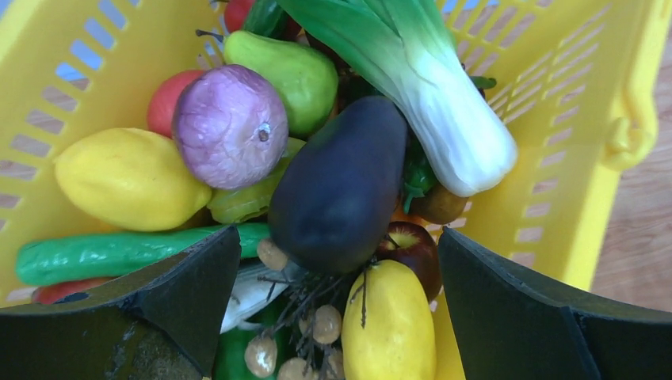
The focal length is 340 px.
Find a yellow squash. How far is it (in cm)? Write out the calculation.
Location: (388, 347)
Endpoints: (343, 319), (432, 319)
Size in the image = 432 − 343 = 89 px
Real size ≈ 5.4 cm
Depth = focal length × real size ÷ size in the image = 340 × 5.4 ÷ 89 = 20.6 cm
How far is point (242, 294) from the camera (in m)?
0.22
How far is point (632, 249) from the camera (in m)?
0.40
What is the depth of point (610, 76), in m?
0.19
